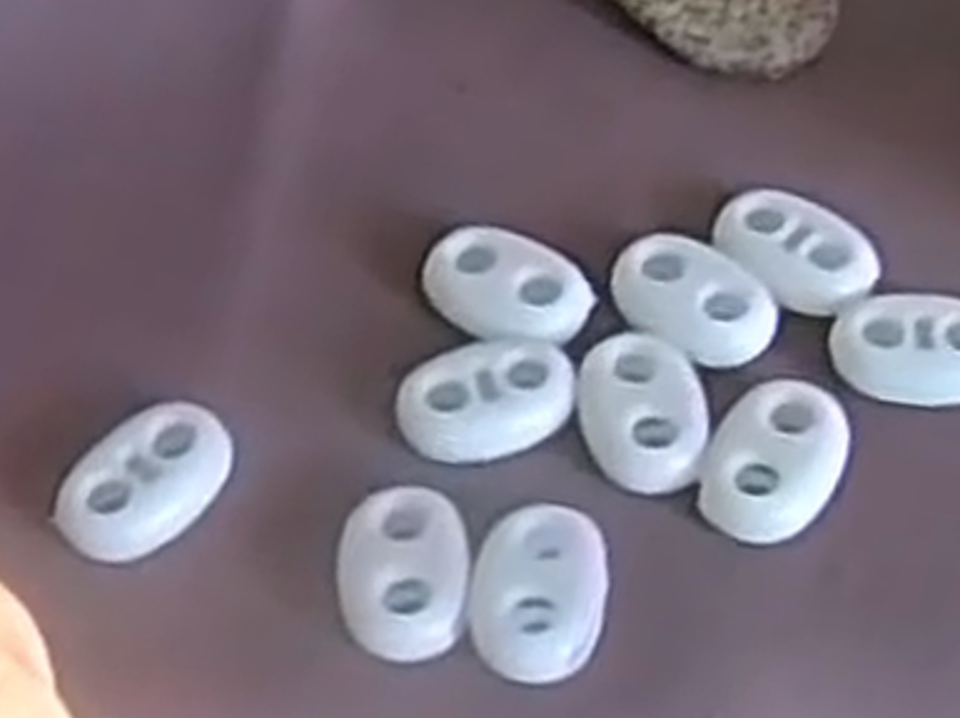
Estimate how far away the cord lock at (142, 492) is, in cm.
24.1
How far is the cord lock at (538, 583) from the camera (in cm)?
22.9
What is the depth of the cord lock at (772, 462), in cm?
24.0
